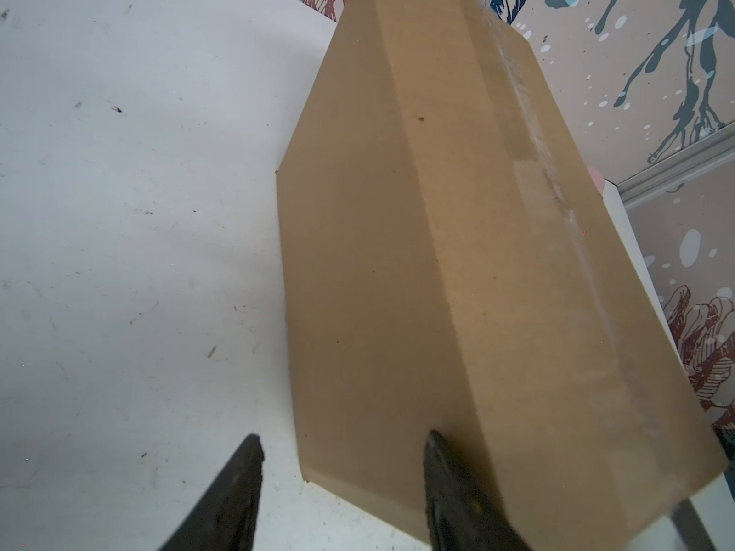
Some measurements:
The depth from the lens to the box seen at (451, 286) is 3.9 inches.
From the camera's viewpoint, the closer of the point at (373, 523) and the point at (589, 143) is the point at (373, 523).
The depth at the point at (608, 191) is 25.0 inches.
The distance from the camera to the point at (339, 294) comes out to 6.2 inches.
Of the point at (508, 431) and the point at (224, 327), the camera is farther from the point at (224, 327).
